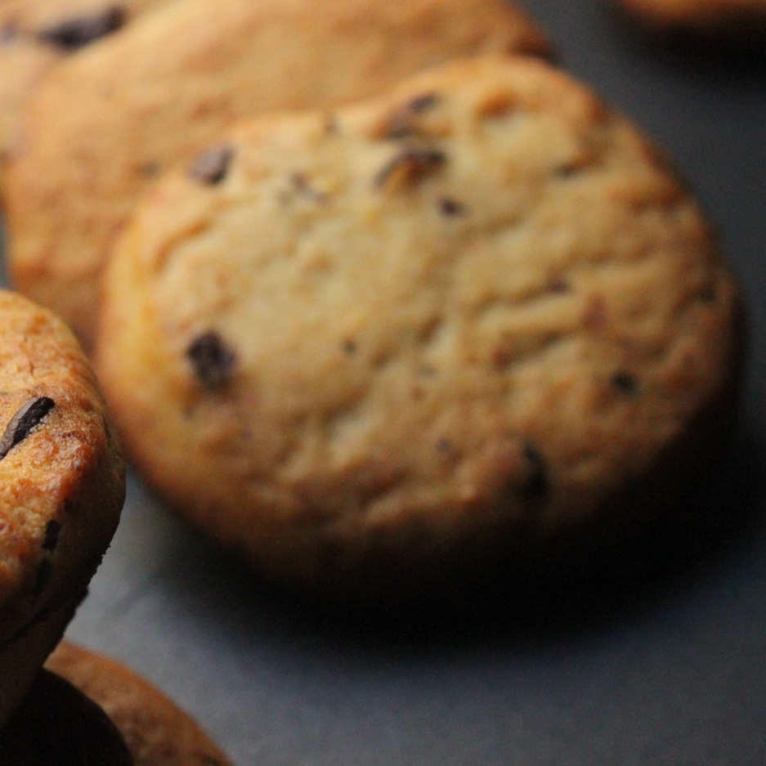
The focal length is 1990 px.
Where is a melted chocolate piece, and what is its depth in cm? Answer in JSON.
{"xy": [83, 29], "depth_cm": 23.7}
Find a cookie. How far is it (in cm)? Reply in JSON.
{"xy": [423, 337], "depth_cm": 20.0}
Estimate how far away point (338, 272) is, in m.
0.202
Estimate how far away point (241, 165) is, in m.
0.209
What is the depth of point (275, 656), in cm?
20.2
